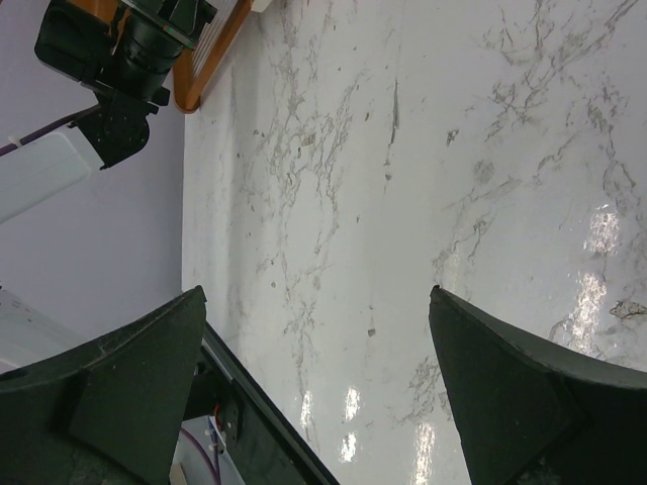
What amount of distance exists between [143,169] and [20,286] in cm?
30.4

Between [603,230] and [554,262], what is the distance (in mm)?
25

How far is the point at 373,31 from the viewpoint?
0.959 feet

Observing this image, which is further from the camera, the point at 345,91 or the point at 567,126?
the point at 345,91

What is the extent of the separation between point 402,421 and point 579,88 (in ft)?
0.757

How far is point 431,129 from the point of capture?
0.250 metres

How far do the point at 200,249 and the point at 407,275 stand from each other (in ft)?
1.641

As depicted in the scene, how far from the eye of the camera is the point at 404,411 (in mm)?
278

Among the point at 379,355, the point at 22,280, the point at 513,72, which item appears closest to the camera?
the point at 513,72

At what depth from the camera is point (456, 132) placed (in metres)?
0.234

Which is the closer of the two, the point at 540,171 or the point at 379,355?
the point at 540,171

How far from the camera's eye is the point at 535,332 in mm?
198

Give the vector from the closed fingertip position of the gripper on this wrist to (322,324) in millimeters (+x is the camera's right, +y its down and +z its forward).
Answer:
(3, 54, 215)

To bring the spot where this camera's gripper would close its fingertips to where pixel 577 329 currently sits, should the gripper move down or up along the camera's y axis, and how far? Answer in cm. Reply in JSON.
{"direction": "down", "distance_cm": 1.9}

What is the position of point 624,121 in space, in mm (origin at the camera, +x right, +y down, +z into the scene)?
(126, -51, 163)

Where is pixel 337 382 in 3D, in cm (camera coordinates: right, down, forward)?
(1.4, 12.3, 34.8)

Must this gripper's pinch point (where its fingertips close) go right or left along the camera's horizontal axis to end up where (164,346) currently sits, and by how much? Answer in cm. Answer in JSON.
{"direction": "left", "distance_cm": 4.2}

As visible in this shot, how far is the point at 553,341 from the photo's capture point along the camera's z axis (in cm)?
19.0

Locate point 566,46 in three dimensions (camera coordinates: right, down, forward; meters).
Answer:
(0.113, -0.091, 0.181)

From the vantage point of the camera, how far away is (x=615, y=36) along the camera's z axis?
0.165 meters

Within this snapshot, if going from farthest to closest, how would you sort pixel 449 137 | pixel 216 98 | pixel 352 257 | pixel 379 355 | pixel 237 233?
pixel 216 98
pixel 237 233
pixel 352 257
pixel 379 355
pixel 449 137

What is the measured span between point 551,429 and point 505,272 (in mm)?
152

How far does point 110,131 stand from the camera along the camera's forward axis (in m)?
0.411

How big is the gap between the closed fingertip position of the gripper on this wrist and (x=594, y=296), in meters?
0.126

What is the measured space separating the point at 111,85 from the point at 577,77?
0.408 meters

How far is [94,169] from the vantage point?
41.8 cm

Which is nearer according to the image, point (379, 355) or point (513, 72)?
point (513, 72)
